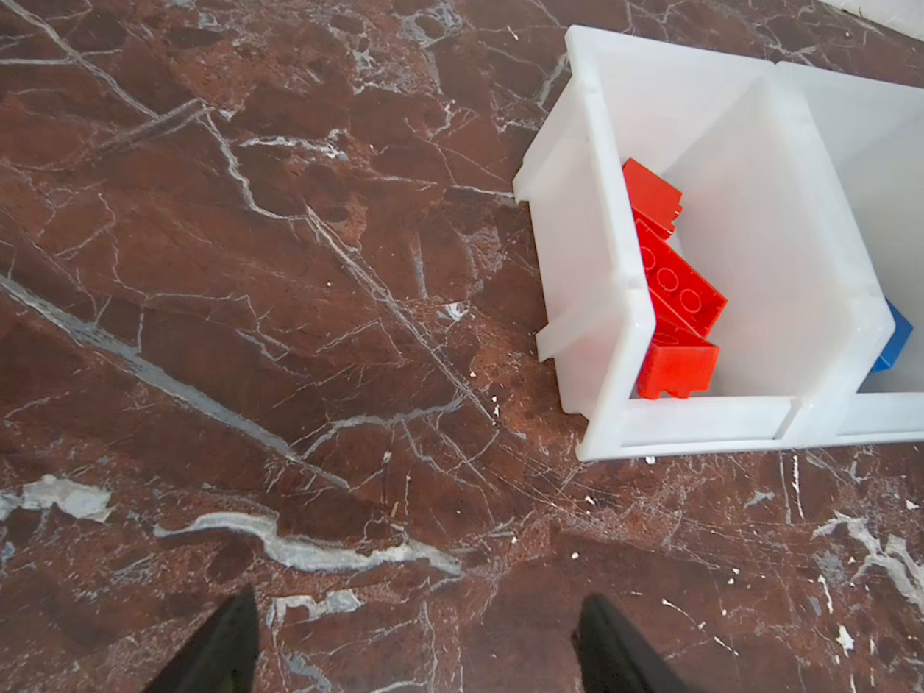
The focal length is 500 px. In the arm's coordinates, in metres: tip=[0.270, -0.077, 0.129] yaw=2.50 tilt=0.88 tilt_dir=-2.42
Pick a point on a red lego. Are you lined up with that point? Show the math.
Red lego: at (652, 191)
Going straight down, the gripper lands at: (340, 590)
Offset right in the image ≈ 0.172 m
Offset up in the image ≈ 0.199 m
Image right, in the arm's axes = (cos(yaw), sin(yaw)) = (cos(2.50), sin(2.50)) = (-0.801, 0.598)
Image up, in the arm's axes = (-sin(yaw), cos(yaw)) = (-0.598, -0.801)
Move = offset right × image right + offset up × image up = 0.172 × (-0.801, 0.598) + 0.199 × (-0.598, -0.801) = (-0.257, -0.057) m
Goal = tip + move = (0.270, -0.077) + (-0.257, -0.057) = (0.013, -0.134) m
Distance to move = √((-0.257)² + (-0.057)²) = 0.263 m
Lined up (within 0.02 m)? 0.263 ≥ 0.02, so no
